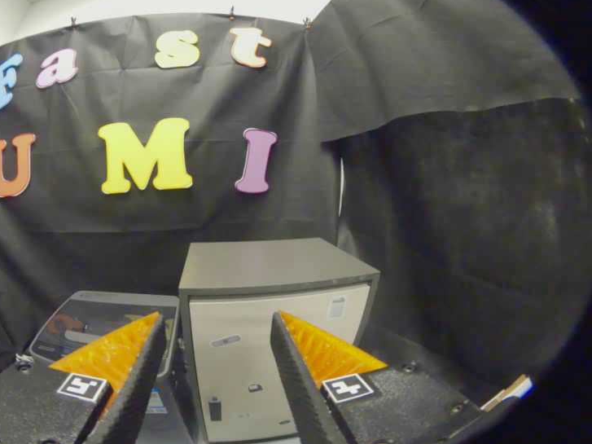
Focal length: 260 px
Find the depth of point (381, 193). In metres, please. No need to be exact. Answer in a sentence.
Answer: Seen from the camera, point (381, 193) lies at a depth of 0.91 metres.
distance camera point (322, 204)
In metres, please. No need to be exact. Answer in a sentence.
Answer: From where the picture was taken, point (322, 204) is about 1.07 metres away.
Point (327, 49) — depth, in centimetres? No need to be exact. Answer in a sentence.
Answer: Seen from the camera, point (327, 49) lies at a depth of 90 centimetres.
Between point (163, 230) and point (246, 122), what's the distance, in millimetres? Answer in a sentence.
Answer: The distance separating point (163, 230) and point (246, 122) is roughly 565 millimetres.
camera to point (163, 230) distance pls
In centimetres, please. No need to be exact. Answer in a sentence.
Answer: From where the picture was taken, point (163, 230) is about 86 centimetres away.
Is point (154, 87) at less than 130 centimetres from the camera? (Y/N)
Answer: Y
